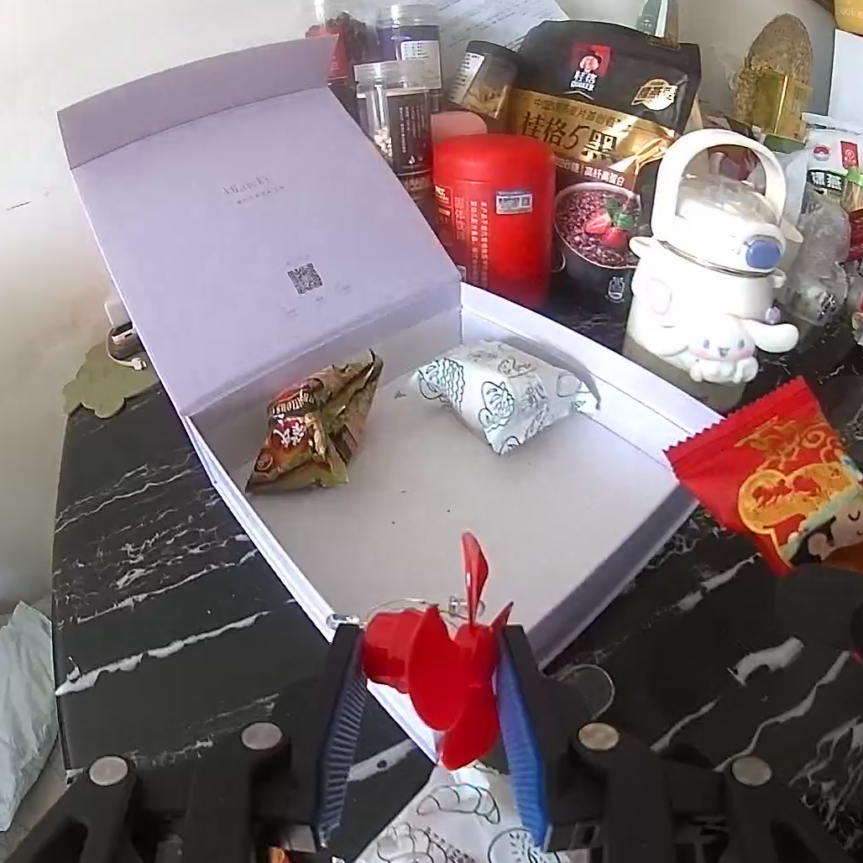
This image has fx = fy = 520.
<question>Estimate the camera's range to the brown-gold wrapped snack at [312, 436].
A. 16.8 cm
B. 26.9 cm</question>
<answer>B. 26.9 cm</answer>
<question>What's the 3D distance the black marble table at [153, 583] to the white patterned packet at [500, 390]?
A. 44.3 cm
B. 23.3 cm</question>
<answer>B. 23.3 cm</answer>
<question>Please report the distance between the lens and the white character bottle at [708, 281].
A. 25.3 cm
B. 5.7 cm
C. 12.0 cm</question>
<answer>A. 25.3 cm</answer>
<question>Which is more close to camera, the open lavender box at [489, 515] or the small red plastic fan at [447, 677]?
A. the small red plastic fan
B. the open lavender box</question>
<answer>A. the small red plastic fan</answer>
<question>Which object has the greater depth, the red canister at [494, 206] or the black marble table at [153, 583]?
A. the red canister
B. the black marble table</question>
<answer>A. the red canister</answer>
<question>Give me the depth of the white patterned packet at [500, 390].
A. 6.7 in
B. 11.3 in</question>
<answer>B. 11.3 in</answer>
